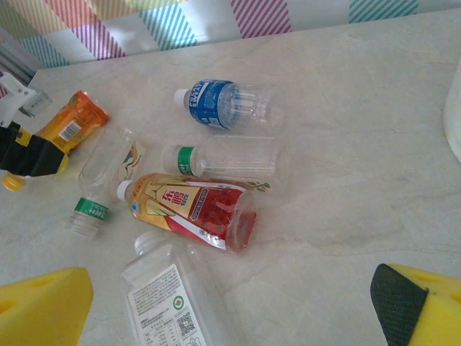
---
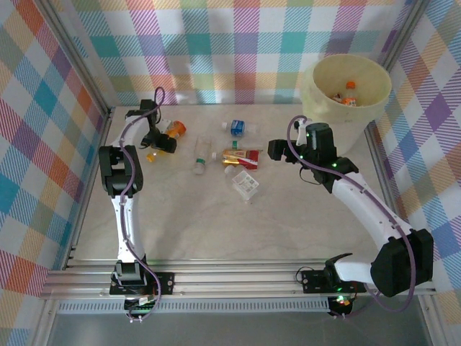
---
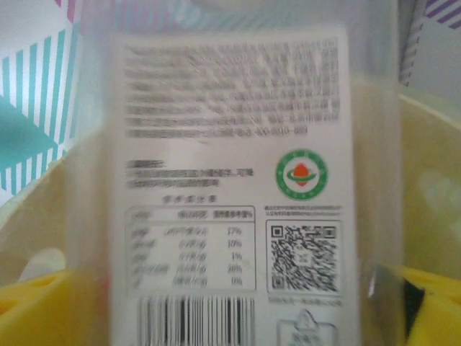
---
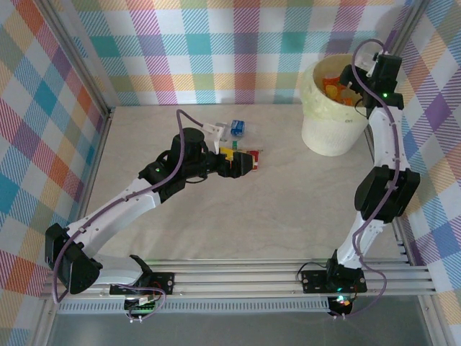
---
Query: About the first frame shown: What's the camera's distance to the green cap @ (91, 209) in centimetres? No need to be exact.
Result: 37 centimetres
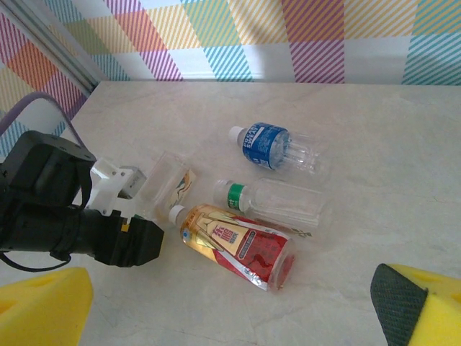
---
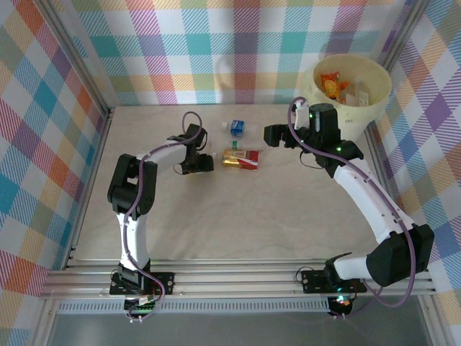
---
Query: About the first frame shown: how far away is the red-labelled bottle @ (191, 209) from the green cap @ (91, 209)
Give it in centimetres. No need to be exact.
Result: 16 centimetres
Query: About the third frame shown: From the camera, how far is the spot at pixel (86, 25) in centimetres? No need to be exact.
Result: 22 centimetres
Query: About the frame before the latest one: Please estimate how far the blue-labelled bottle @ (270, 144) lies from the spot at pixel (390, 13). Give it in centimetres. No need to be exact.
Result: 23 centimetres
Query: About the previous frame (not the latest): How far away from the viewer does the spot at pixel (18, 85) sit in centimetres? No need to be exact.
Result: 67 centimetres
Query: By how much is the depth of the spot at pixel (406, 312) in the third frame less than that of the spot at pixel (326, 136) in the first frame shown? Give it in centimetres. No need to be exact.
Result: 27 centimetres
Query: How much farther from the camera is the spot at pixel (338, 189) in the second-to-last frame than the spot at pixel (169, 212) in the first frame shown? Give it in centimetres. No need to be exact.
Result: 9 centimetres
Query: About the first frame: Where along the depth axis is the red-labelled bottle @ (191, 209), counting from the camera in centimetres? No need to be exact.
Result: 29 centimetres
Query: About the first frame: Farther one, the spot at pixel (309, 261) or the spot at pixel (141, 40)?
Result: The spot at pixel (141, 40)
